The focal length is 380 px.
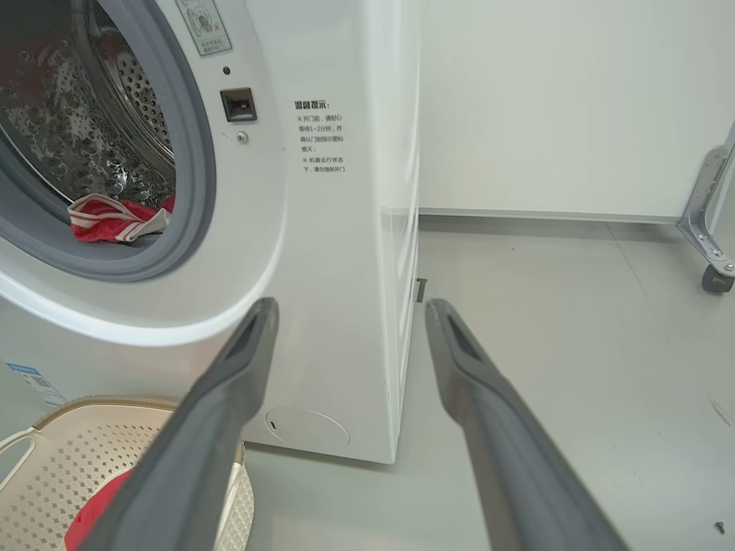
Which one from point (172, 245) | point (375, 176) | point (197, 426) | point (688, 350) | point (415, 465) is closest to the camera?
point (197, 426)

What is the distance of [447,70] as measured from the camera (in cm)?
76.2

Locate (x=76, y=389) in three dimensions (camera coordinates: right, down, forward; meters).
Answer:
(-0.432, 0.168, 0.511)

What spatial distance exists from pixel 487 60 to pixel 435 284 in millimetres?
438

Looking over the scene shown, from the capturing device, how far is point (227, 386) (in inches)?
3.00

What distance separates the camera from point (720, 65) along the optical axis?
26.97 inches

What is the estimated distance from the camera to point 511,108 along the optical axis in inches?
30.92

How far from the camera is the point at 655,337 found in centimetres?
69.4

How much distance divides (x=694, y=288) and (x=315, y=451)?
2.670 feet

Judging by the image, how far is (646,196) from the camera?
84.3 cm

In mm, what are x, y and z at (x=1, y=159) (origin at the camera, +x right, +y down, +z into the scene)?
(-412, -132, 391)

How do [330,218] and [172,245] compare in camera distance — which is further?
[172,245]

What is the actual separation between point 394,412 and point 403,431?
12.3 cm

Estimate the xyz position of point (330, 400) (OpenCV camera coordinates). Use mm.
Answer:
(-43, 142, 421)

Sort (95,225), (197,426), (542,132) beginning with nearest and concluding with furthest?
(197,426)
(95,225)
(542,132)

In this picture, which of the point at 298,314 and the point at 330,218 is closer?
the point at 330,218

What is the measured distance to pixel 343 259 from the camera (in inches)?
11.91

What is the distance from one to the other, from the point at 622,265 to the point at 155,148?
99.7 cm

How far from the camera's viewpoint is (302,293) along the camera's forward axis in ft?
1.08

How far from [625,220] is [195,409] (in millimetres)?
1025

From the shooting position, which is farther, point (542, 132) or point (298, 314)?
point (542, 132)

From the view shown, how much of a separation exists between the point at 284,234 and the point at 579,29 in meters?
0.70

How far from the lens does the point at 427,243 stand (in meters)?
0.99
